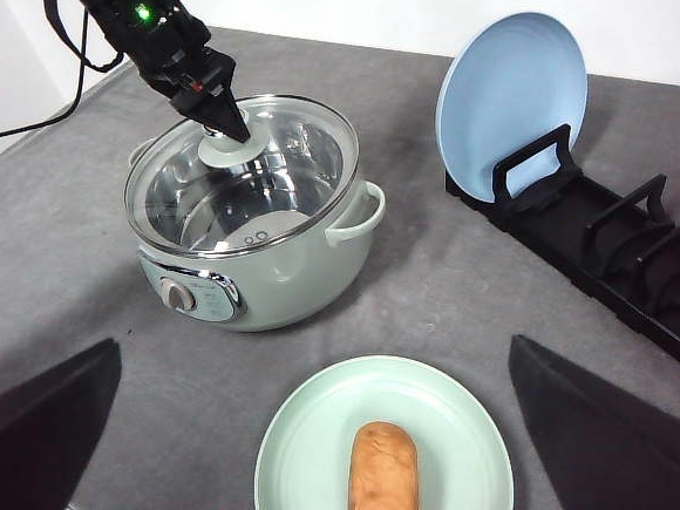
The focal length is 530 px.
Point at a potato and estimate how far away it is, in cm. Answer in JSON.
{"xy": [383, 463], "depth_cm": 39.8}
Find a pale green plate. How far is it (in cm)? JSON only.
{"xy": [305, 441], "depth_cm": 46.0}
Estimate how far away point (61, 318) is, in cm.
61.8
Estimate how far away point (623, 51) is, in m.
0.72
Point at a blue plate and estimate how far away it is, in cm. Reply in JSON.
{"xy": [510, 88], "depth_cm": 58.2}
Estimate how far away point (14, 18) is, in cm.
148.5
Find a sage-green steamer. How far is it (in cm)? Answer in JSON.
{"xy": [283, 281], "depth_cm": 48.1}
